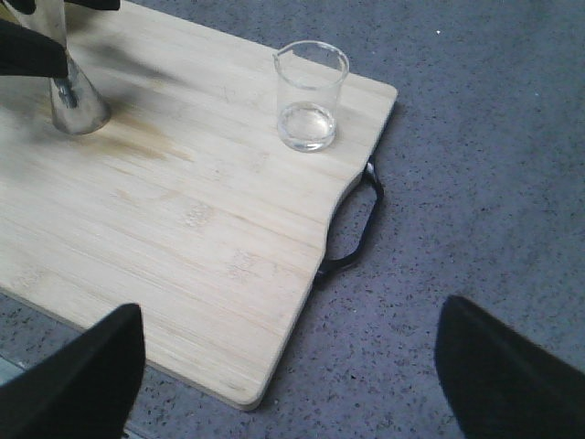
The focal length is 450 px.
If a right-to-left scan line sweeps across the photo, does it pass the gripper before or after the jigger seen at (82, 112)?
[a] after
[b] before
b
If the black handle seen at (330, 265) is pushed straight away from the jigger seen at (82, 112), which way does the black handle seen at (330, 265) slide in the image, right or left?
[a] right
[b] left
a
